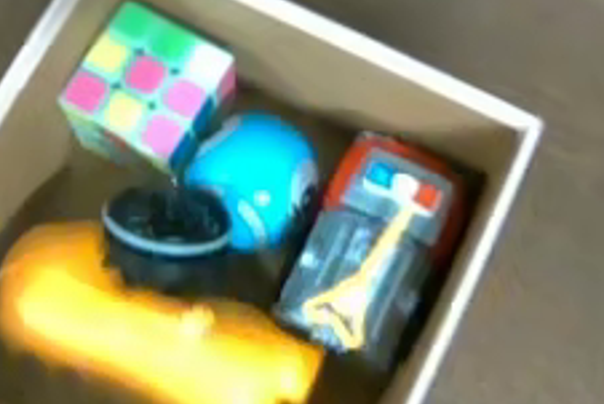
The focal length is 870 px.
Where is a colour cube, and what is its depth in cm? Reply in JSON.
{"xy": [151, 81], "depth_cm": 37.6}
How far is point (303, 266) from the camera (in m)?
0.351
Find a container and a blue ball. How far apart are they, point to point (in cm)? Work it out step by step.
Container: pixel (322, 25), depth ≈ 34.4 cm
Blue ball: pixel (257, 177), depth ≈ 36.7 cm
Offset across the image ≈ 6.5 cm
Depth offset = 36.7 − 34.4 = 2.3 cm
Total distance = √(offset across the image² + depth offset²) = √(6.5² + 2.3²) = 6.9 cm
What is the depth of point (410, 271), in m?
0.341
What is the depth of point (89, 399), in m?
0.392
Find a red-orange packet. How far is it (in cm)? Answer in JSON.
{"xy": [148, 341], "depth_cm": 33.9}
